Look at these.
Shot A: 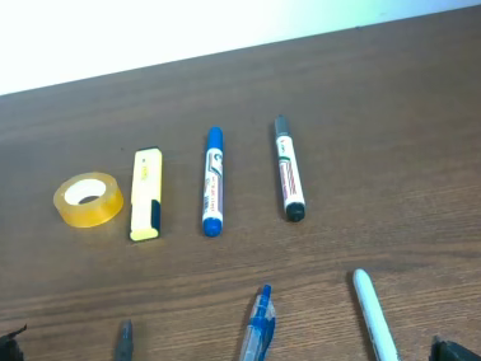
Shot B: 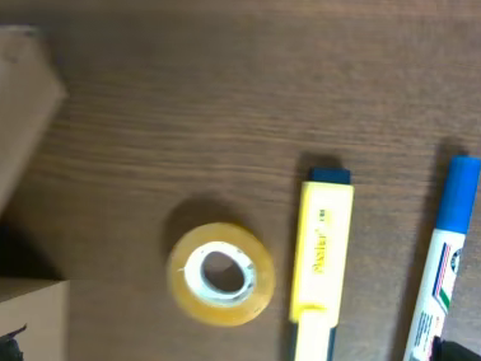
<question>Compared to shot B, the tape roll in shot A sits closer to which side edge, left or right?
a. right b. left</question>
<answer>b</answer>
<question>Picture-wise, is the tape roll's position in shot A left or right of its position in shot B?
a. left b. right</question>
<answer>a</answer>
